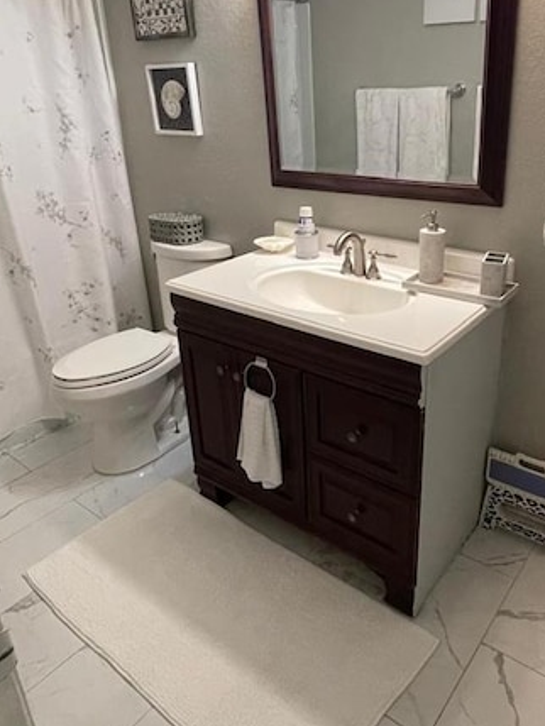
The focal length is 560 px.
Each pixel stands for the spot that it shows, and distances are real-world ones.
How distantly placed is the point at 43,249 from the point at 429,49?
5.52 ft

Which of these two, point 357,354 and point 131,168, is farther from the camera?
point 131,168

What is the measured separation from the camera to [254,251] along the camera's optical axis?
206cm

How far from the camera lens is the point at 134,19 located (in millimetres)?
2118

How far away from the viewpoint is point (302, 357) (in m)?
1.48

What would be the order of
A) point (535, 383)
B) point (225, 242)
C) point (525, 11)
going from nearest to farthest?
1. point (525, 11)
2. point (535, 383)
3. point (225, 242)

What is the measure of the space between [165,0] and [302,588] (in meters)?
2.02

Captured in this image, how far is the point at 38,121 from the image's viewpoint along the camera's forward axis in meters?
2.25

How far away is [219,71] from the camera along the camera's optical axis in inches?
76.6

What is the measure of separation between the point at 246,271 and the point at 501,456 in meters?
1.00

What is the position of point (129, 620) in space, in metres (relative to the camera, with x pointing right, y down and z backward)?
(-0.38, 0.70, -1.69)

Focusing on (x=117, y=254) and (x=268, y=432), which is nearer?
(x=268, y=432)

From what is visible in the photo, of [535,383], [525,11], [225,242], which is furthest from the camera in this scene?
[225,242]

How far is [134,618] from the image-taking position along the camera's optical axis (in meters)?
1.70

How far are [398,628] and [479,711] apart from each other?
277 millimetres

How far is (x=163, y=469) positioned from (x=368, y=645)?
3.52 feet

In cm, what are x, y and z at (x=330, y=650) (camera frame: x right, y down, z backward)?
(17, 74, -153)

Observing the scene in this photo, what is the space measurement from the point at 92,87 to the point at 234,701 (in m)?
2.23

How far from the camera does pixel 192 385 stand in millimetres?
1872

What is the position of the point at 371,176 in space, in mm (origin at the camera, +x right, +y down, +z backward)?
(315, -586, -1687)

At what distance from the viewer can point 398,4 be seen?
1.45m

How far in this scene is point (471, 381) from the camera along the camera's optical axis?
1501 millimetres
